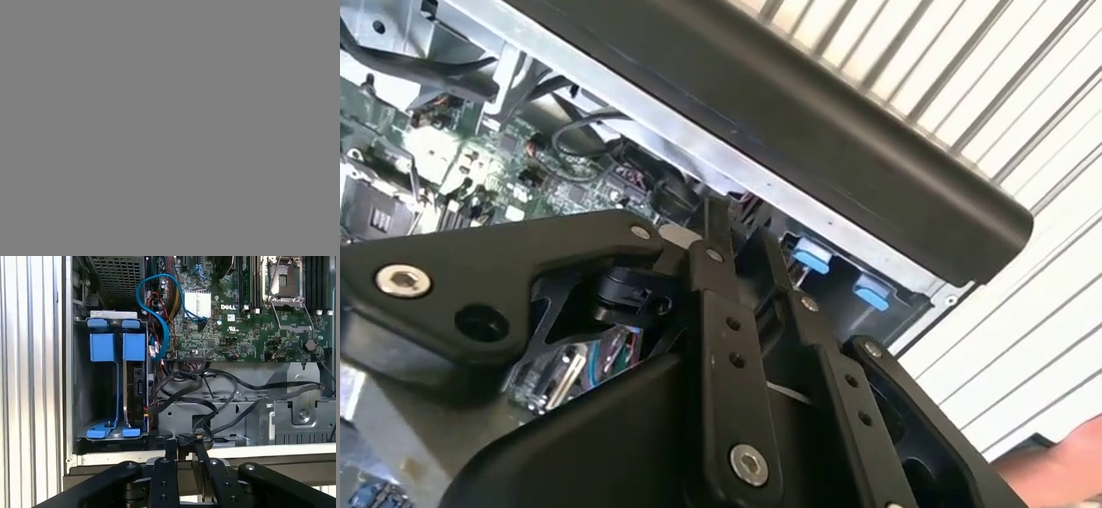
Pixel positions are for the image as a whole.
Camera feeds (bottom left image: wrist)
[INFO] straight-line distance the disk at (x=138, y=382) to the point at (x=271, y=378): 216 mm
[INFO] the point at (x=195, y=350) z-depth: 344 mm
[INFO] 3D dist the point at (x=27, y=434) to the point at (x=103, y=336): 245 mm
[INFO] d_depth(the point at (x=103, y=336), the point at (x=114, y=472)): 97 mm
